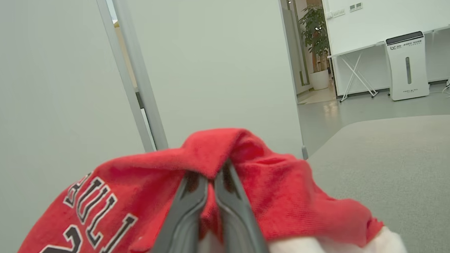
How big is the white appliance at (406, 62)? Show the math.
True span ~ 66.4 cm
Edge pixels: (404, 34), (410, 98)
Span in pixels = sqrt((410 - 404)**2 + (98 - 34)**2) = 64 px
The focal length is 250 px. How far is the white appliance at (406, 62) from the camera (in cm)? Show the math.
Distance from the camera = focal length * true span / span in pixels = 250 * 66.4 / 64 = 259.4 cm
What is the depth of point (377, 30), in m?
2.887
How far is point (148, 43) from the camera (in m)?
0.732
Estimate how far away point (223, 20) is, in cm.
95.3
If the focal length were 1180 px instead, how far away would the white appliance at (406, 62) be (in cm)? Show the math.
Distance from the camera = focal length * true span / span in pixels = 1180 * 66.4 / 64 = 1224.2 cm
